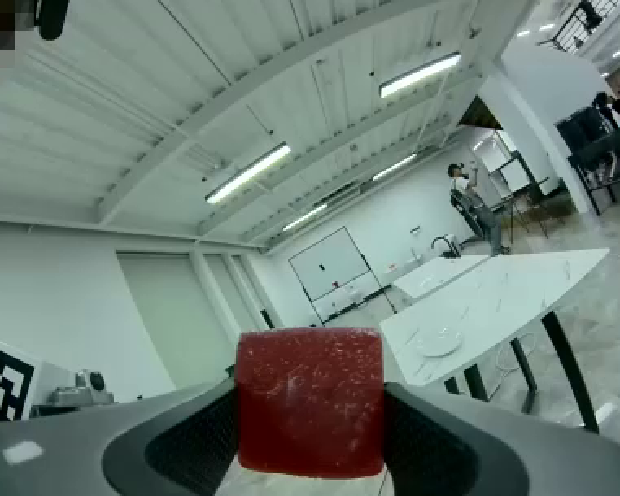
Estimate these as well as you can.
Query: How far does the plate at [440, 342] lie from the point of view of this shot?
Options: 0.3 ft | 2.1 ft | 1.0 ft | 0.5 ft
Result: 2.1 ft
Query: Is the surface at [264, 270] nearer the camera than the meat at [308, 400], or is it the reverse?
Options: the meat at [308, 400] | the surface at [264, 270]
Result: the meat at [308, 400]
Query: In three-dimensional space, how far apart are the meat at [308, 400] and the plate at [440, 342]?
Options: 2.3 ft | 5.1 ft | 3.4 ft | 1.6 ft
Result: 2.3 ft
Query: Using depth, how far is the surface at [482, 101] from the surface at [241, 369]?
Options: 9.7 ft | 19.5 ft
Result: 19.5 ft
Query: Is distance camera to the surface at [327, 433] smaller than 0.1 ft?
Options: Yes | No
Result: No
